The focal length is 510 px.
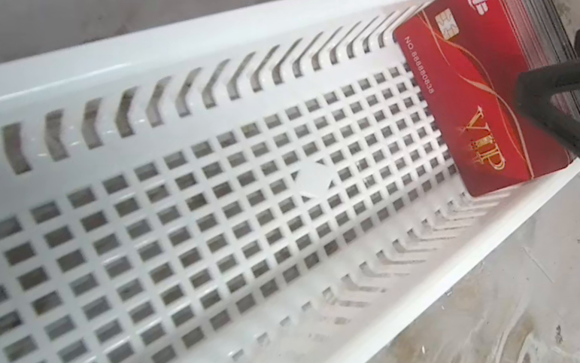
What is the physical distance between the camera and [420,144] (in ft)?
0.76

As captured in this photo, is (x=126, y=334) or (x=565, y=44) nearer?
(x=126, y=334)

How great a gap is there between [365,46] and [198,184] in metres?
0.10

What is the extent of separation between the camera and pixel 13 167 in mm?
173

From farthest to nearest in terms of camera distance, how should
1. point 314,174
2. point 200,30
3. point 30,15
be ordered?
point 314,174 > point 30,15 > point 200,30

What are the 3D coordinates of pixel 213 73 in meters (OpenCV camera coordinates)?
(-0.025, -0.036, 0.196)

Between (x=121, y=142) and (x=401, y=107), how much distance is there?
0.12 metres

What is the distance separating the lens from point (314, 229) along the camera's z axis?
7.97 inches

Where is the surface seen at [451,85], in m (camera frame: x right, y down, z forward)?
(0.075, -0.041, 0.223)

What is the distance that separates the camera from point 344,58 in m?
0.22

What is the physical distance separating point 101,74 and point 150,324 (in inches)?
2.87

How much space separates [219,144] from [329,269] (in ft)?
0.20

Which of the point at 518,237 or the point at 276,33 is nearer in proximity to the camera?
the point at 276,33

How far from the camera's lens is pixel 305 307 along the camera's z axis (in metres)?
0.20

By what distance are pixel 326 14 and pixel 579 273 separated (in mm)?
211

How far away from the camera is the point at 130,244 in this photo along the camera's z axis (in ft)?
0.58

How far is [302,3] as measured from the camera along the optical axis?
0.566 feet

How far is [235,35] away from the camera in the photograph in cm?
16.2

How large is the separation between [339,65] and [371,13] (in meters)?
0.03

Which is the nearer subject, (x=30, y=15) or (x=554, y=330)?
(x=30, y=15)

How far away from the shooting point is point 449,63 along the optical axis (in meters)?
0.22

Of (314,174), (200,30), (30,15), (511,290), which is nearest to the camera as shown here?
(200,30)

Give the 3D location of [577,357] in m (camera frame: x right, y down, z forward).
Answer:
(0.161, 0.094, 0.256)
